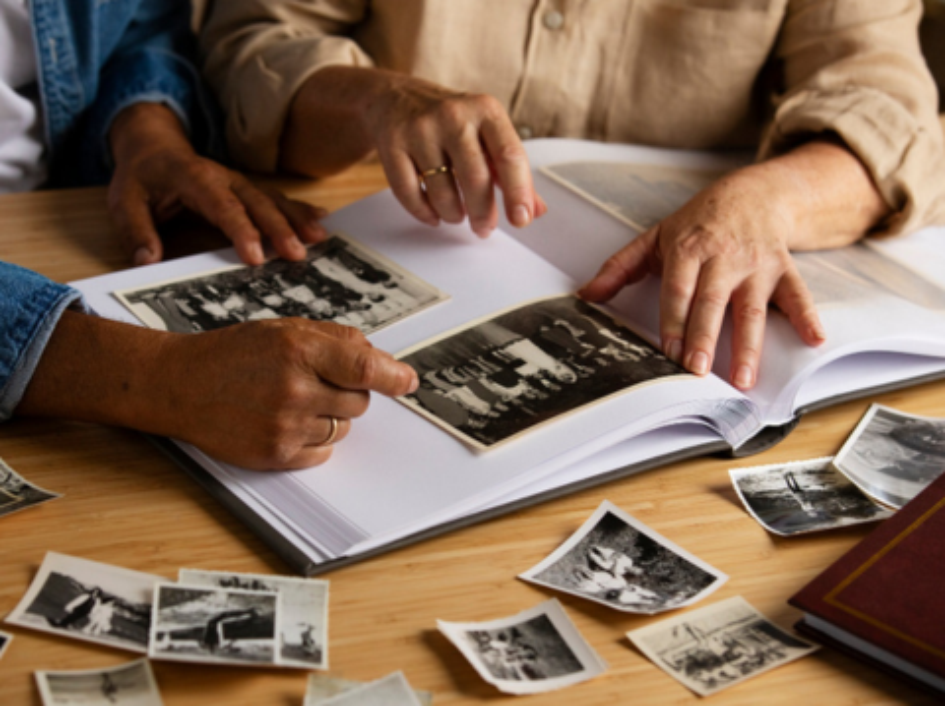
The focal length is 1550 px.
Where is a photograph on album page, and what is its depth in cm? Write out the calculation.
Position in the image: (288, 294)
Endpoints: (123, 301), (445, 294)
Size in pixels = √((445 - 123)² + (301 - 294)²) = 322 px
Physical size ≈ 16.0 cm
Depth = focal length × physical size / size in pixels = 1550 × 16.0 / 322 = 77.0 cm
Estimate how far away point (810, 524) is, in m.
0.664
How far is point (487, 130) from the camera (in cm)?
80.3
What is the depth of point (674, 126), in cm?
100.2
